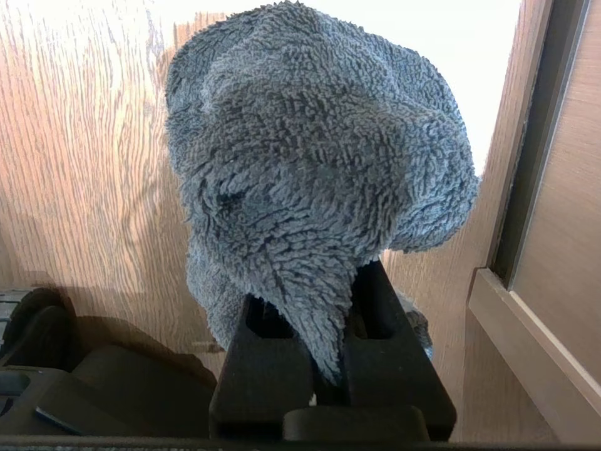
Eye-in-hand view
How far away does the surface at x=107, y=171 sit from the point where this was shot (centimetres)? Roughly 45.0 cm.
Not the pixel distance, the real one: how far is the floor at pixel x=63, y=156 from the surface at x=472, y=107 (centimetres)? Roughly 46.3 cm in a straight line.
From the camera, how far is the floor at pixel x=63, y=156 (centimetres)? Approximately 44.0 cm.
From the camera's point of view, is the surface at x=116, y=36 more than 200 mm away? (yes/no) yes
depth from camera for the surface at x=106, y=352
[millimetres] Estimated at 487 mm.
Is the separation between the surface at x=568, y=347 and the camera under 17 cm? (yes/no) no
